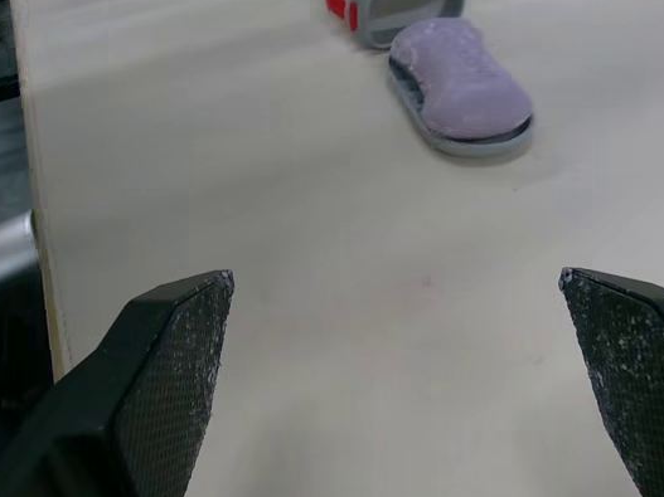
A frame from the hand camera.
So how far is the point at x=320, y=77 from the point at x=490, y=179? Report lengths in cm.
about 11.6 centimeters
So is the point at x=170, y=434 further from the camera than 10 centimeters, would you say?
no
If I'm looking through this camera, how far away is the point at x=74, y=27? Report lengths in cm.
about 32.5 centimeters
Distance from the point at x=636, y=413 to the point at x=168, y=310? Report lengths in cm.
about 7.6 centimeters
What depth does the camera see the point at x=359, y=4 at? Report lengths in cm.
about 26.3 centimeters
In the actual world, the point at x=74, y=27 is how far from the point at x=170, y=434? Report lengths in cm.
about 34.0 centimeters
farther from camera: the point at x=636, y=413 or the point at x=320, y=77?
the point at x=320, y=77
